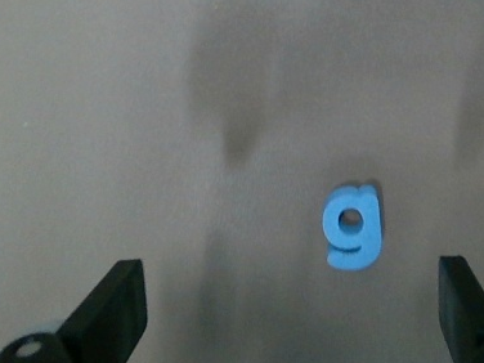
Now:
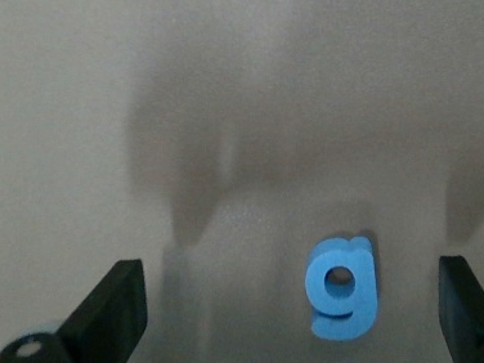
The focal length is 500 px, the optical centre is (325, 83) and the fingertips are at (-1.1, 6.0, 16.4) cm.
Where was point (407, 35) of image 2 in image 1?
[406, 19]
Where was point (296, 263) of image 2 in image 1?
[315, 205]
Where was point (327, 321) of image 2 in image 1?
[340, 254]
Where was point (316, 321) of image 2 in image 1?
[331, 254]
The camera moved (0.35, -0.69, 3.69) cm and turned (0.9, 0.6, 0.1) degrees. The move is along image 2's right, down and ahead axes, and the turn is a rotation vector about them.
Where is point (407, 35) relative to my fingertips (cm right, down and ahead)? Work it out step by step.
Match in image 1: (406, 19)
Lens distortion: small
Without the rotation = (406, 19) rotated by (-0.9, -0.6, -0.1) degrees = (400, 27)
Parallax in y = 27 - 35 = -8 px, too small to triangulate
Depth by eye ≈ 16.0 cm
Right of the camera = (x - centre x) * depth / focal length = (407 - 325) * 16.0 / 500 = 2.6 cm
Down from the camera = (y - centre y) * depth / focal length = (35 - 83) * 16.0 / 500 = -1.5 cm
Offset = (right, down, depth) - fingertips = (2.6, -1.5, 16.0) - (-1.1, 6.0, 16.4) = (3.7, -7.5, -0.4) cm
Between the fingers? no
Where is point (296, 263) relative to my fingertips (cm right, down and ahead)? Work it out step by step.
Match in image 1: (315, 205)
Lens distortion: small
Without the rotation = (315, 205) rotated by (-0.9, -0.6, -0.1) degrees = (310, 213)
Parallax in y = 213 - 263 = -50 px
Pixels from centre = 213 - 83 = 130 px
Depth = (focal length * move down - pixels from centre * move ahead) / parallax = (500 * (-0.69) - 130 * 3.69) / (-50) = (-345 - 479.7) / (-50) = -824.7 / (-50) = 16.5 cm
Right of the camera = (x - centre x) * depth / focal length = (296 - 325) * 16.5 / 500 = -1.0 cm
Down from the camera = (y - centre y) * depth / focal length = (263 - 83) * 16.5 / 500 = 5.9 cm
Offset = (right, down, depth) - fingertips = (-1.0, 5.9, 16.5) - (-1.1, 6.0, 16.4) = (0.1, -0.1, 0.1) cm
Between the fingers? yes
